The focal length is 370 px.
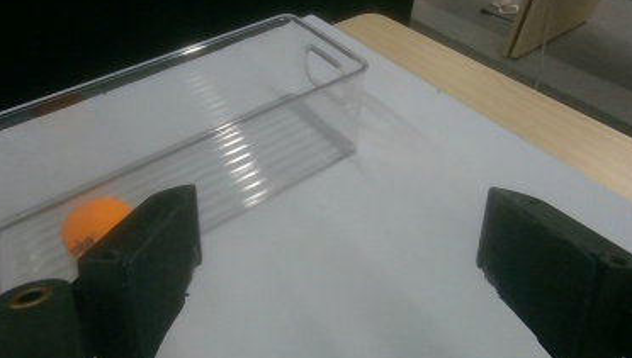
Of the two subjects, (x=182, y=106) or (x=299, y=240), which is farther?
(x=182, y=106)

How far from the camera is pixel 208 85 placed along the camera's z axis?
0.280 meters

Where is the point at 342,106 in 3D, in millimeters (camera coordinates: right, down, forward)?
(17, -48, 244)

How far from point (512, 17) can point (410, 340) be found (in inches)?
80.60

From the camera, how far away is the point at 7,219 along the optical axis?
0.247 meters

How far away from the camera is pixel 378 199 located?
25.5 cm

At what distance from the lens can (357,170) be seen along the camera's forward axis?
0.272 meters

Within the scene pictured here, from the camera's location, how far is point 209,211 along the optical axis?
234 millimetres

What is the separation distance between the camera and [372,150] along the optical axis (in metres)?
0.286

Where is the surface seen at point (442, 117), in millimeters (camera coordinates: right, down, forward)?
(105, -51, 310)

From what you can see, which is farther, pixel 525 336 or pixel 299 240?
pixel 299 240

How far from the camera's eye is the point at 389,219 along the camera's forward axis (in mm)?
243

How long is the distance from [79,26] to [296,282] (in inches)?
37.43

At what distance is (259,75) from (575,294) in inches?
10.81

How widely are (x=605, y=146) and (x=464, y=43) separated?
156.4 cm

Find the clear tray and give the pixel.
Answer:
[320,53]

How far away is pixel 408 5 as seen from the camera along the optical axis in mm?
1236
